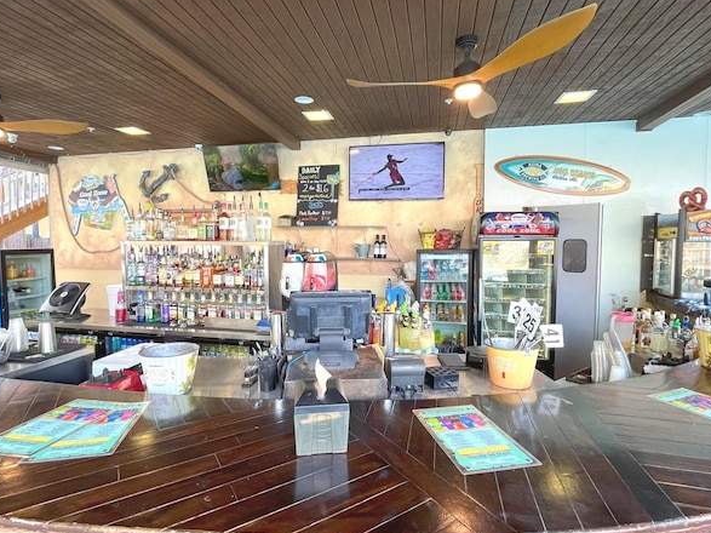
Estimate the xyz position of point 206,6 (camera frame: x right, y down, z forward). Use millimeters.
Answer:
(-922, -1608, 2328)

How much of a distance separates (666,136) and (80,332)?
7267 millimetres

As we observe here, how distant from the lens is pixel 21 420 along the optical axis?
4.32 feet

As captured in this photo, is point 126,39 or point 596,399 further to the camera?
point 126,39

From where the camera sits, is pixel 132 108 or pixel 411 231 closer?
pixel 132 108

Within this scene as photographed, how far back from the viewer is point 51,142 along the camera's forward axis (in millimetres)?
5327

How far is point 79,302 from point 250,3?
14.1ft

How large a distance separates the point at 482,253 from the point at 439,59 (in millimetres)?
2267

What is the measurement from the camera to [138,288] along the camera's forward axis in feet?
15.0

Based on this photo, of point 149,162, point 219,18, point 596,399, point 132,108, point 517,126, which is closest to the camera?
point 596,399

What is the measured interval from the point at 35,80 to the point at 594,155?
19.6ft

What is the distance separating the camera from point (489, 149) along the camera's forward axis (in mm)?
4943

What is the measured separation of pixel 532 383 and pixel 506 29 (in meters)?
2.29

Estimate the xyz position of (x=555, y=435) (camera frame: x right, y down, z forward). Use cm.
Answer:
(63, 53, 123)

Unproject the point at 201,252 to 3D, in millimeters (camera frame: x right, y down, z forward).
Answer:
(-1903, -176, 4705)

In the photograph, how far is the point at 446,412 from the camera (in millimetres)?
1379

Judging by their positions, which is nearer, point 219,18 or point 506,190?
point 219,18

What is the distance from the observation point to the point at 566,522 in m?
0.84

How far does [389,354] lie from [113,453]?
1.35 metres

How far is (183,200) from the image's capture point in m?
5.91

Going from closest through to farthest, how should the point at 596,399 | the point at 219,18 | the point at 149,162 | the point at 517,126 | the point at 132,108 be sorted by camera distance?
1. the point at 596,399
2. the point at 219,18
3. the point at 132,108
4. the point at 517,126
5. the point at 149,162

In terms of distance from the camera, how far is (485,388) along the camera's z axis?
1864 millimetres

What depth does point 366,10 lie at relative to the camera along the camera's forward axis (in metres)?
2.36
